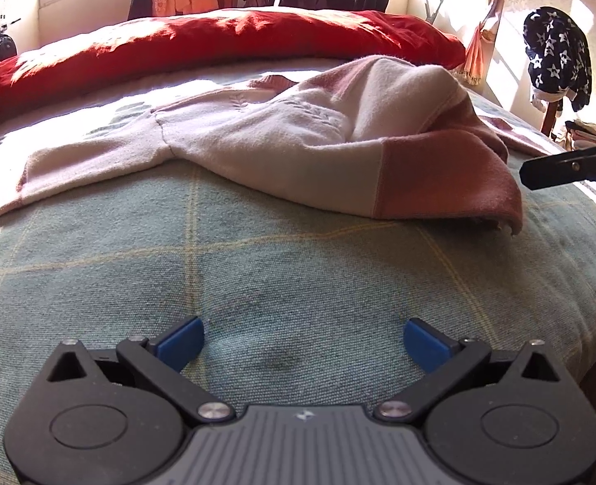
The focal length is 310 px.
A string stretched from the spot at pixel (134, 54) to the spot at pixel (366, 214) would measure 67 cm.
The distance from the camera to the spot at pixel (483, 93) is 161 cm.
The spot at pixel (94, 312) has a depth from the camera of 14 cm.
The spot at pixel (545, 145) sits 44 cm from the camera.
